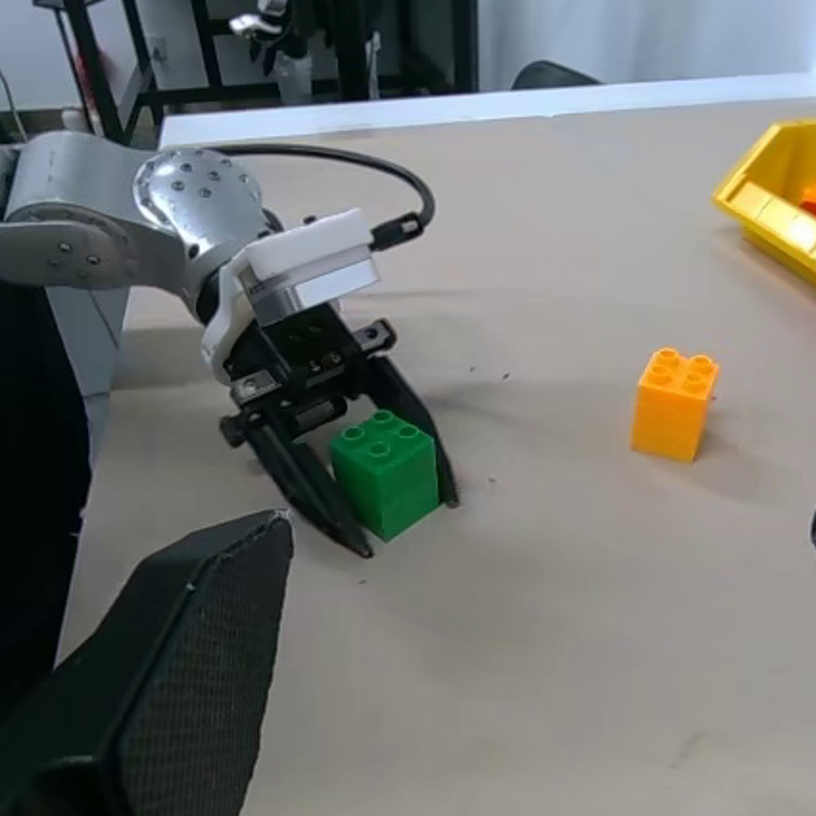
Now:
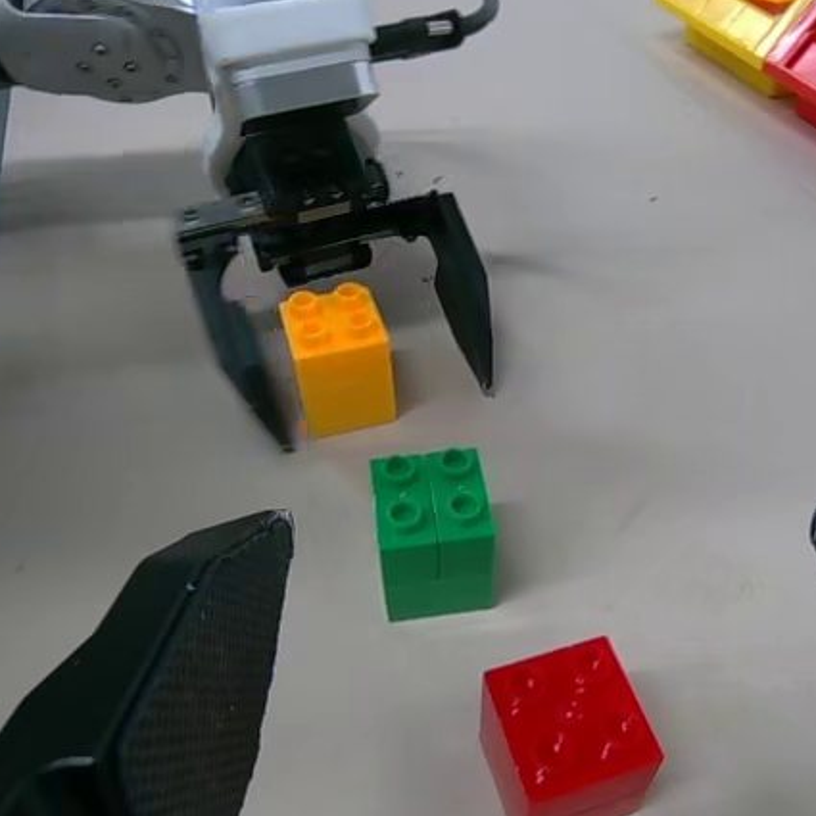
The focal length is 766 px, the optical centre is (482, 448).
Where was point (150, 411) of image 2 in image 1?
hidden
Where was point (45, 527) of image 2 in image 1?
hidden
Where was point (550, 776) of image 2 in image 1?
out of view
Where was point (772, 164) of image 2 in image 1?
out of view
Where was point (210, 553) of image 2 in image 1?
on the gripper
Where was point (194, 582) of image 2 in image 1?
on the gripper
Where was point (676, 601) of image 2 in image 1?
out of view
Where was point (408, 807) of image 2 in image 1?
out of view
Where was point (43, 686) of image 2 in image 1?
on the gripper
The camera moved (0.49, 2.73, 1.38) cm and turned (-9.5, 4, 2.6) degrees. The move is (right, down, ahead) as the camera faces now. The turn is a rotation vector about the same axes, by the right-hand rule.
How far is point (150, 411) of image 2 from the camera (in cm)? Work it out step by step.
In image 1: hidden, so can't triangulate
Depth by eye ≈ 26.9 cm
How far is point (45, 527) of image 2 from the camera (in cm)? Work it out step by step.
In image 1: hidden, so can't triangulate
Depth by eye ≈ 23.7 cm
